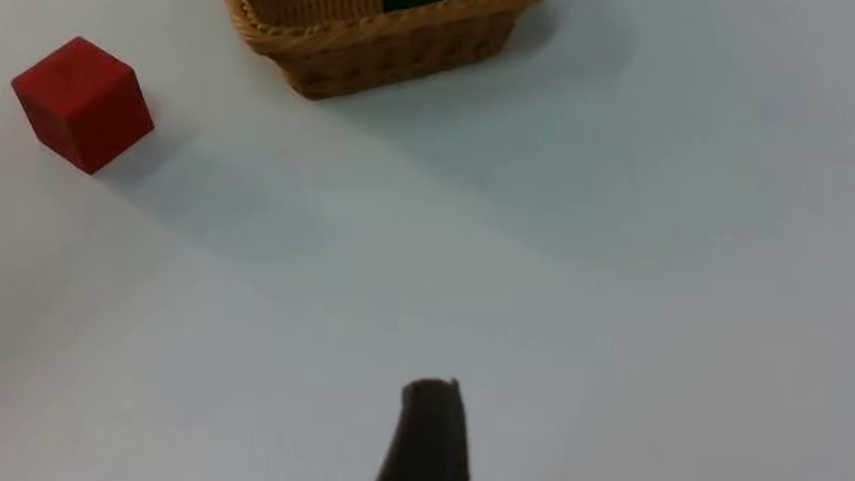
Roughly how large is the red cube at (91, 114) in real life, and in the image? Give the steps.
Real size ~ 6.6 cm
Endpoints: (52, 55), (118, 153)
Size in the image = sqrt((118 - 52)**2 + (153 - 55)**2) = 118 px
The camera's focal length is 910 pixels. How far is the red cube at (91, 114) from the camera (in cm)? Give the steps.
Depth = focal length * real size / size in the image = 910 * 6.6 / 118 = 50.9 cm
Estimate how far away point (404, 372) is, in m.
0.438
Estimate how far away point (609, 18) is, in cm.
59.8
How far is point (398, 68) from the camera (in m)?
0.554
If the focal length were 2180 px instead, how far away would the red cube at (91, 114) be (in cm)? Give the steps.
Depth = focal length * real size / size in the image = 2180 * 6.6 / 118 = 121.9 cm
